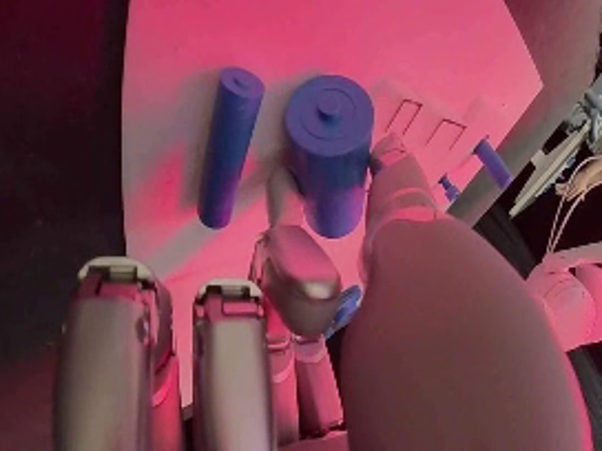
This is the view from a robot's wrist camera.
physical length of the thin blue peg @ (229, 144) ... 4.8 centimeters.
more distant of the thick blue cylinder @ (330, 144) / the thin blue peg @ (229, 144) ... The thick blue cylinder.
